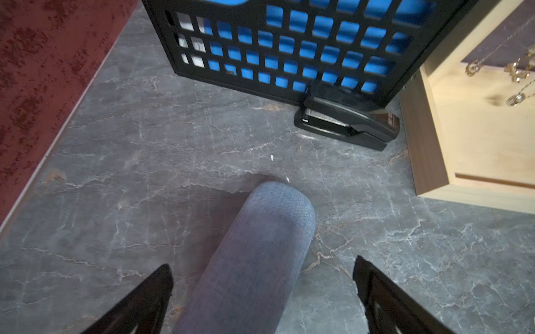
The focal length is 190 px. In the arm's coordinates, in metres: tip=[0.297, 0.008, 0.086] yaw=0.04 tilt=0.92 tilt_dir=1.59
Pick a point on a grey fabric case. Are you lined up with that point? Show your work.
Grey fabric case: pixel (254, 254)
Going straight down, the gripper lands at: (263, 269)
Offset right in the image ≈ -0.007 m
Offset up in the image ≈ 0.009 m
Image right, in the arm's axes = (cos(yaw), sin(yaw)) = (cos(0.04), sin(0.04)) = (0.999, 0.040)
Image up, in the arm's axes = (-sin(yaw), cos(yaw)) = (-0.040, 0.999)
Move = offset right × image right + offset up × image up = -0.007 × (0.999, 0.040) + 0.009 × (-0.040, 0.999) = (-0.007, 0.009) m
Goal = tip + move = (0.297, 0.008) + (-0.007, 0.009) = (0.290, 0.017) m
Distance to move = √((-0.007)² + 0.009²) = 0.011 m
Lined up (within 0.02 m)? 0.011 < 0.02, so yes
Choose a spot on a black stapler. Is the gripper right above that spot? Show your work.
Black stapler: pixel (347, 127)
Going straight down, the gripper lands at: (263, 269)
Offset right in the image ≈ 0.092 m
Offset up in the image ≈ 0.129 m
Image right, in the arm's axes = (cos(yaw), sin(yaw)) = (cos(0.04), sin(0.04)) = (0.999, 0.040)
Image up, in the arm's axes = (-sin(yaw), cos(yaw)) = (-0.040, 0.999)
Move = offset right × image right + offset up × image up = 0.092 × (0.999, 0.040) + 0.129 × (-0.040, 0.999) = (0.087, 0.133) m
Goal = tip + move = (0.297, 0.008) + (0.087, 0.133) = (0.384, 0.141) m
Distance to move = √(0.087² + 0.133²) = 0.159 m
Lined up (within 0.02 m)? 0.159 ≥ 0.02, so no
